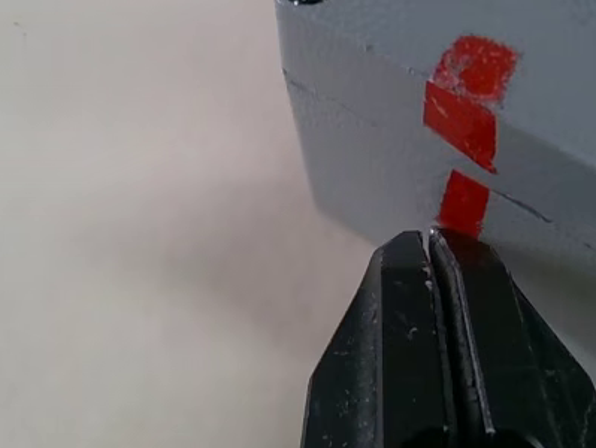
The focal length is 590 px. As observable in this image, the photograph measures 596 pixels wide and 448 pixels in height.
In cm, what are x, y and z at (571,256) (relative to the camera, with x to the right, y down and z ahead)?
(3.7, 0.4, 7.6)

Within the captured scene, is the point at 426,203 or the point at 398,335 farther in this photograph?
the point at 426,203

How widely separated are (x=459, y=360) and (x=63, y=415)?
0.254 ft

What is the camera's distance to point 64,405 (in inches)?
4.45

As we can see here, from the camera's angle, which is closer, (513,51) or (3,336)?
(513,51)

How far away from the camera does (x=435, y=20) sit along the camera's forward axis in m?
0.075

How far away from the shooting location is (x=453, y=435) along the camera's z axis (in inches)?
2.34

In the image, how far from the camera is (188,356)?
11.5 cm

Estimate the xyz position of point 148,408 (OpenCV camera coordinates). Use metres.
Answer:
(-0.027, 0.033, 0.111)

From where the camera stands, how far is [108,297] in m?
0.123

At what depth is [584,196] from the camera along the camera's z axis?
2.62 inches

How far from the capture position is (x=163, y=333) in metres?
0.118

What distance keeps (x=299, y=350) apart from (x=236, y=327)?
13mm

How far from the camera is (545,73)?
0.069m

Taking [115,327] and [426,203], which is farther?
[115,327]

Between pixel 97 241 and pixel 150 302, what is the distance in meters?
0.020

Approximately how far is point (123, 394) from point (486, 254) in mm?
71

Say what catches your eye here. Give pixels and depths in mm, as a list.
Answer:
- grey lid (592, 38): 72 mm
